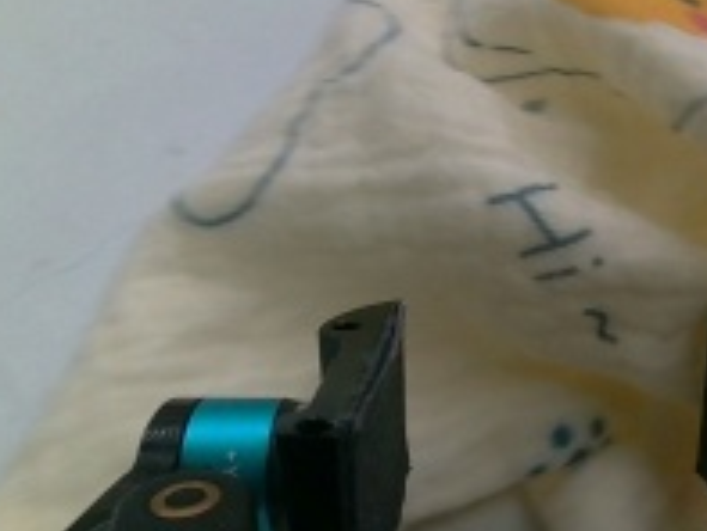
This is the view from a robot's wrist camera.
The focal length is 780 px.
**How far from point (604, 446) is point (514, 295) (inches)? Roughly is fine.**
1 in

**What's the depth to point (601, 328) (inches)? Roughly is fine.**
4 in

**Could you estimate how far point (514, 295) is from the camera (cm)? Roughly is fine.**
10 cm

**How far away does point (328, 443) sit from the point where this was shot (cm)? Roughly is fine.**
7 cm

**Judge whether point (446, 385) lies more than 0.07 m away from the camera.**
yes

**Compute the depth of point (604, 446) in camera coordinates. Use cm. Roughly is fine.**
11 cm

